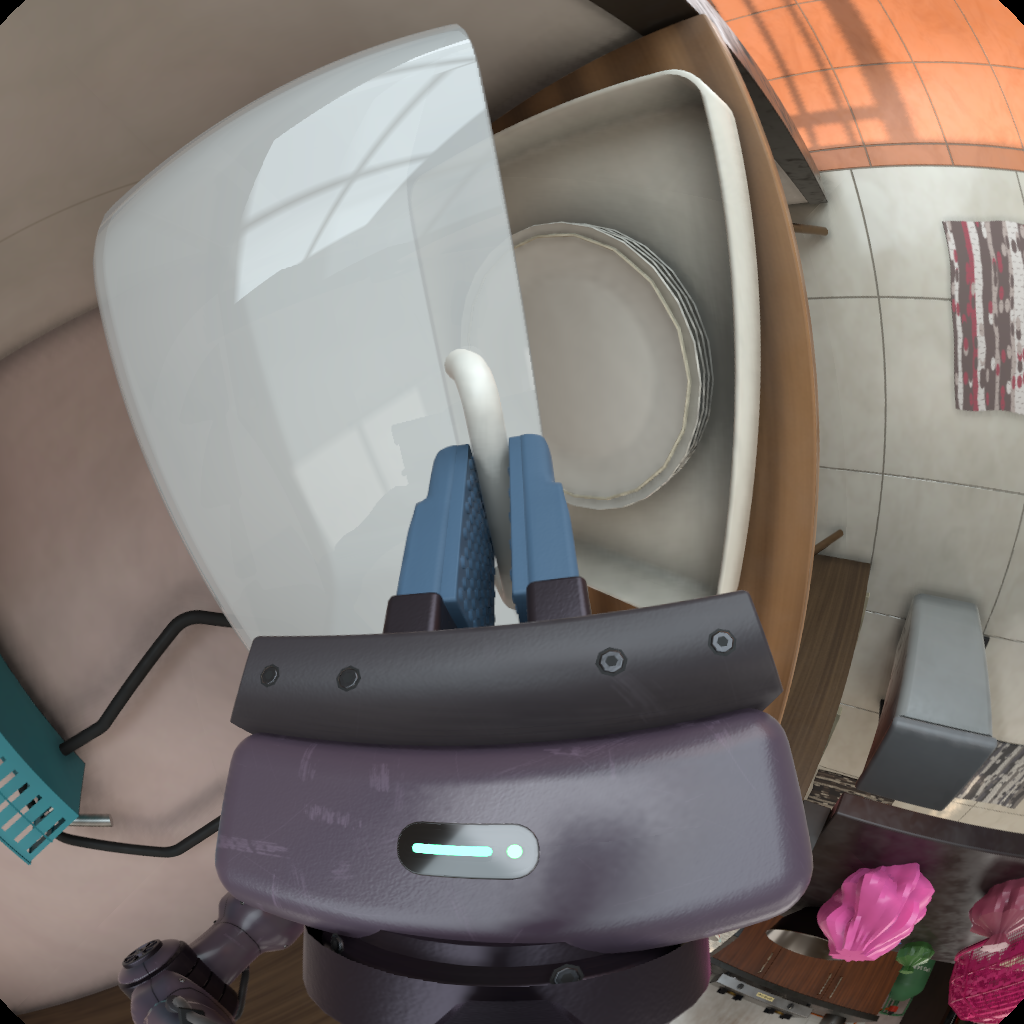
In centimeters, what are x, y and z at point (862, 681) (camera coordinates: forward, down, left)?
(94.6, 53.4, -110.4)

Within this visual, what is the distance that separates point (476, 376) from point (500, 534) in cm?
4.6

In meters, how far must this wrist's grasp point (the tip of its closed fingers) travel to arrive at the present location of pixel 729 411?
0.19

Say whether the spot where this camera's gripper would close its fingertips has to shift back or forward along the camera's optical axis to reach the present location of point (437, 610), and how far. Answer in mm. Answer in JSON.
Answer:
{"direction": "back", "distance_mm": 52}

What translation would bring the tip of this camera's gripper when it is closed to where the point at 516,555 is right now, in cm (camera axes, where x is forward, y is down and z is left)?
(-4.4, 1.6, -0.4)

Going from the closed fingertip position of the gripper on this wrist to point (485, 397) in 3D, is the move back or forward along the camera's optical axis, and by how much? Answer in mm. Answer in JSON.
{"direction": "back", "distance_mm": 26}

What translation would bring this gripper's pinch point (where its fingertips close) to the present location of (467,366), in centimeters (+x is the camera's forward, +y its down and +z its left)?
(-2.5, -3.1, 0.8)

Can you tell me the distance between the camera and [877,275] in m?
0.56

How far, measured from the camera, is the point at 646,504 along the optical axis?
0.33 meters

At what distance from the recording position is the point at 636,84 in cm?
13.5

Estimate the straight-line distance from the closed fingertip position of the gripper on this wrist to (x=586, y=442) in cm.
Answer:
19.5

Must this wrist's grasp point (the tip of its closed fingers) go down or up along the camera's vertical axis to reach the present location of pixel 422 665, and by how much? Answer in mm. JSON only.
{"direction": "down", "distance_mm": 32}

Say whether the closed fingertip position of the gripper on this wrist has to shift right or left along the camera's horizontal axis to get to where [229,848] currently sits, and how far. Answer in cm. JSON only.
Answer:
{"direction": "left", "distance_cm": 4.2}

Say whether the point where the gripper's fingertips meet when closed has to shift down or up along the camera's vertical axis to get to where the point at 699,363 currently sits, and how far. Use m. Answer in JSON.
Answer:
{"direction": "up", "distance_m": 0.076}

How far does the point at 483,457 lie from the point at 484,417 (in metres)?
0.01

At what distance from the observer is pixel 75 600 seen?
28.5 centimetres

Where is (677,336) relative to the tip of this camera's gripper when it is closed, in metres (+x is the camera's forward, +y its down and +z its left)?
(0.081, -0.091, -0.096)

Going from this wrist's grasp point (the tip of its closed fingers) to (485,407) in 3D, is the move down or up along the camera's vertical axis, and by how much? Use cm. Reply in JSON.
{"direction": "up", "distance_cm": 1.9}

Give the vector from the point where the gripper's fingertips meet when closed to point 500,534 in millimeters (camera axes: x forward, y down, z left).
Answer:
(-7, 14, 0)
